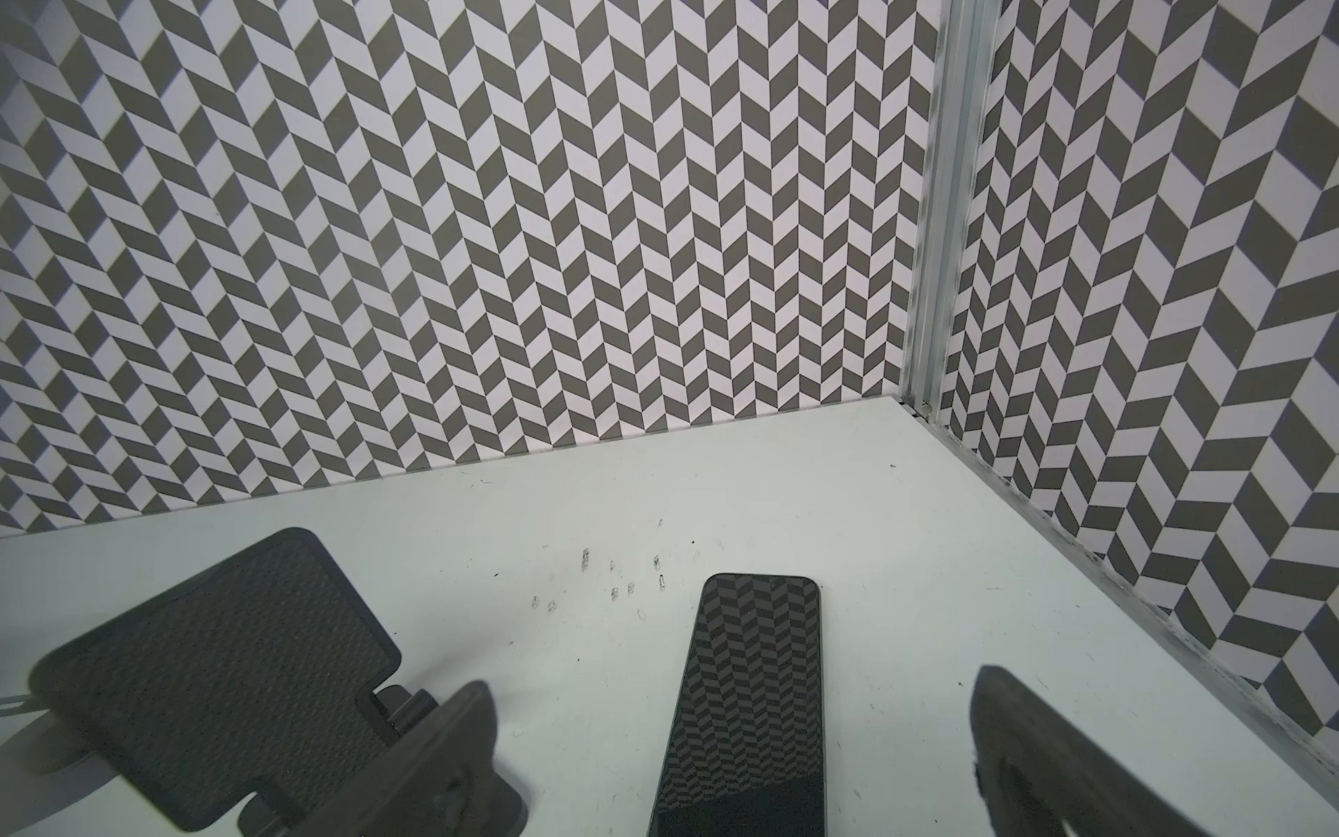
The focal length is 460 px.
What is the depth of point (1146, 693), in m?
0.249
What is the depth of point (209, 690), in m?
0.144
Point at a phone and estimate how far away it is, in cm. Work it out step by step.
Location: (741, 774)
Edge pixels: (677, 705), (822, 705)
Span in pixels = 822 − 677 = 145 px
True span ≈ 7.2 cm
Distance from the camera = focal length × true span / span in pixels = 460 × 7.2 / 145 = 22.8 cm
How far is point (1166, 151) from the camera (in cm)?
26.8
